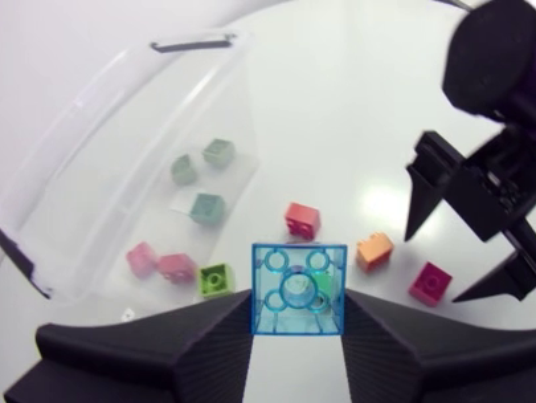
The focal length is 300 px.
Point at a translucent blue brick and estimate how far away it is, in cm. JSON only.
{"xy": [299, 288], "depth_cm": 9.9}
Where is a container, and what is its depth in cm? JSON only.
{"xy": [85, 158], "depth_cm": 27.9}
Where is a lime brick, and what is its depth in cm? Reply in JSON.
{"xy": [215, 277], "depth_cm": 29.7}
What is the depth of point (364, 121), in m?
0.407
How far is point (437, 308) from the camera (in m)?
0.266
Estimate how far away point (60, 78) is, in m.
0.387
